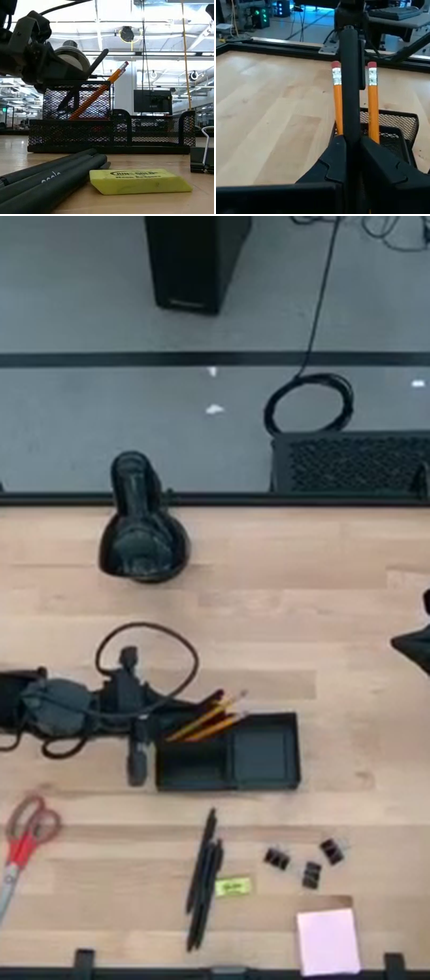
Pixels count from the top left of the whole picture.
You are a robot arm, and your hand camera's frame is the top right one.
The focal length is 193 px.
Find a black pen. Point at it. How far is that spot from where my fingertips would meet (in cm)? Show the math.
Where the fingertips would meet: at (352, 143), depth ~ 11.0 cm
Black pen: at (348, 71), depth ~ 9.6 cm
Ahead = object depth - fingertip depth = 9.6 - 11.0 = -1.4 cm
Right of the fingertips ~ -0.3 cm
Down from the fingertips ~ -3.8 cm
Straight-line distance = sqrt(ahead**2 + right**2 + down**2) = sqrt((-1.4)**2 + (-0.3)**2 + (-3.8)**2) = 4.1 cm
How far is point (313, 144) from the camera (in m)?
0.272
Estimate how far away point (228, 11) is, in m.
4.069
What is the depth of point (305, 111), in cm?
33.9
